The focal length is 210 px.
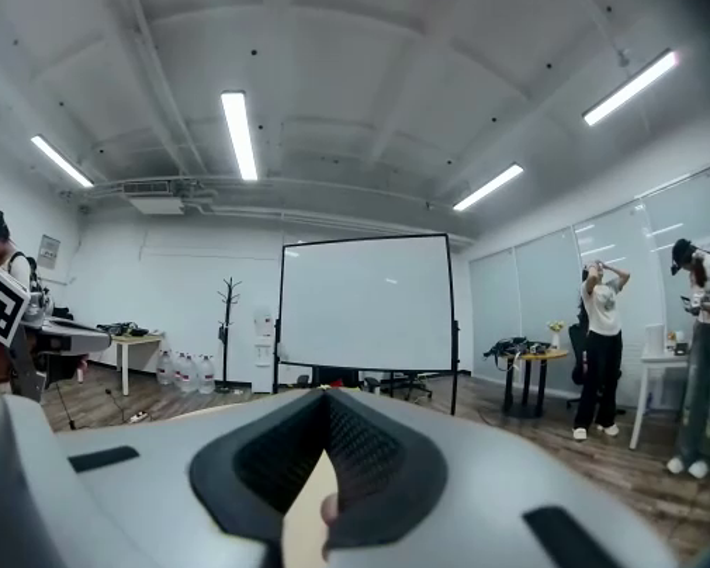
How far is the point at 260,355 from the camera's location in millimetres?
2878

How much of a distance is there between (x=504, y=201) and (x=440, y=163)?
53.60 inches

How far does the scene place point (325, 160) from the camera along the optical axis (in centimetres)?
320.8

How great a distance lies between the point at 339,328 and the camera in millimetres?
1385

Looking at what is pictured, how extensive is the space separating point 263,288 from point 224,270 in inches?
29.17

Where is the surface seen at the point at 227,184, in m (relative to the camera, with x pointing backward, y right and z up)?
(-2.842, -2.009, 1.619)

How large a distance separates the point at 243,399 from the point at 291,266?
2156 millimetres

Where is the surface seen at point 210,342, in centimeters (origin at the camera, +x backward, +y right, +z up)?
(-272.6, -219.8, -90.5)

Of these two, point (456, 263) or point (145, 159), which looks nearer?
point (145, 159)

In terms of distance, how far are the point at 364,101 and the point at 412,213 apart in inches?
92.91

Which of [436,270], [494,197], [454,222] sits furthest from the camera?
[454,222]

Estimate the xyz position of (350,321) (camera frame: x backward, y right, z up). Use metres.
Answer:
(-1.383, -0.025, -0.245)

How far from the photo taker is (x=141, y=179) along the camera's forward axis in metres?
1.954

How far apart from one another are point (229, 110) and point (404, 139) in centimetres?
244.4

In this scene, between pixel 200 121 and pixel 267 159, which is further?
pixel 267 159

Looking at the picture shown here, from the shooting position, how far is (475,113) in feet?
7.365

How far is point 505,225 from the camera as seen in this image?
3.421 metres

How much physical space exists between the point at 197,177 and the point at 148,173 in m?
1.506

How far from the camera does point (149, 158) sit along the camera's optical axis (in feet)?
6.968

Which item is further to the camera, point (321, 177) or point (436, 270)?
point (321, 177)

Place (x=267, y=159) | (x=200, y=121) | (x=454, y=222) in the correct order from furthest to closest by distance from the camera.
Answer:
1. (x=454, y=222)
2. (x=267, y=159)
3. (x=200, y=121)

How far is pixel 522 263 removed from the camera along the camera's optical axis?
10.090ft

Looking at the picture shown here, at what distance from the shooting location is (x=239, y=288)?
3.050 metres
